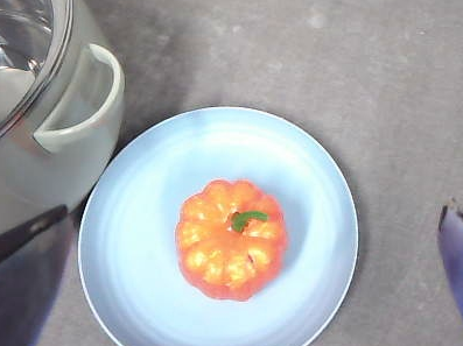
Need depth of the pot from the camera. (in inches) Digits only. 18.4
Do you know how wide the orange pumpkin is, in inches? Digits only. 2.9
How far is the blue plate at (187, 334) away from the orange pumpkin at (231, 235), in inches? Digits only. 3.3
